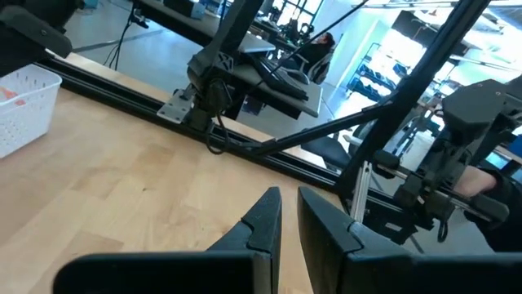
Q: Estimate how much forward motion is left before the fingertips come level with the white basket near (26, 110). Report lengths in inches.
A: 8.3 inches
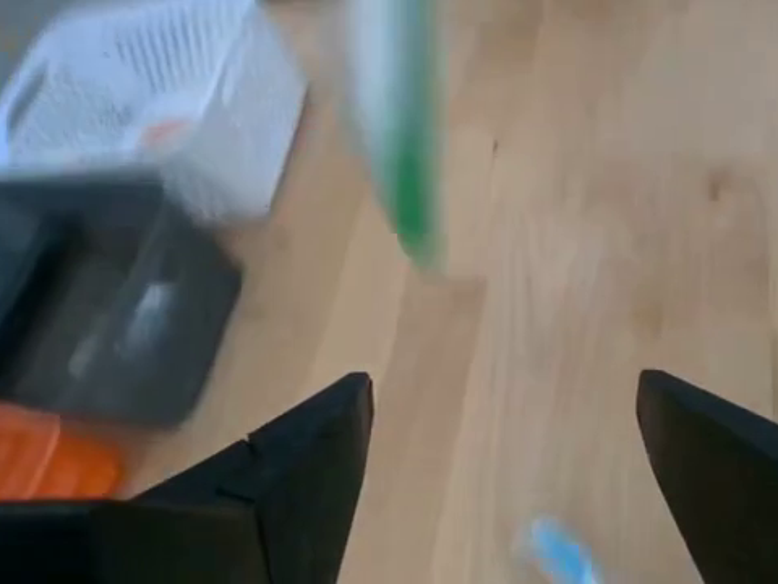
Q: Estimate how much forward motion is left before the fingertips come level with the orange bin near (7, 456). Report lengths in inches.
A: 7.3 inches
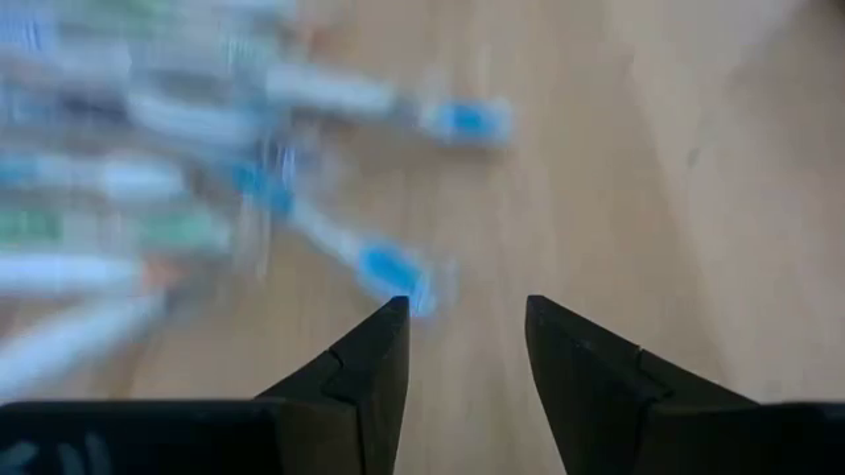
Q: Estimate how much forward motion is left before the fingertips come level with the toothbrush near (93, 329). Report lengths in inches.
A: 0.8 inches
